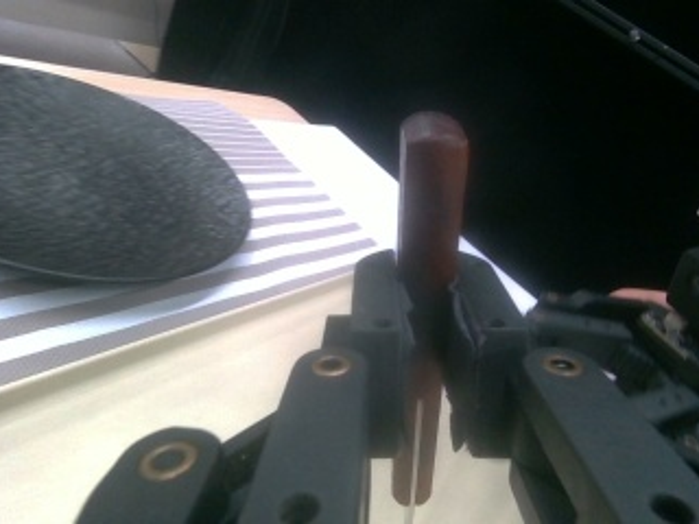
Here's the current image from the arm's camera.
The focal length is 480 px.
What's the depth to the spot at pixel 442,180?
3.1 in

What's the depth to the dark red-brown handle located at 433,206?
3.2 in

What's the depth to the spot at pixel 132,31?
59.0 in

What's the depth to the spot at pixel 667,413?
6.1 in

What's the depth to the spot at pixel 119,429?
8.1 in

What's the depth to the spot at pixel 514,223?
33.7 in

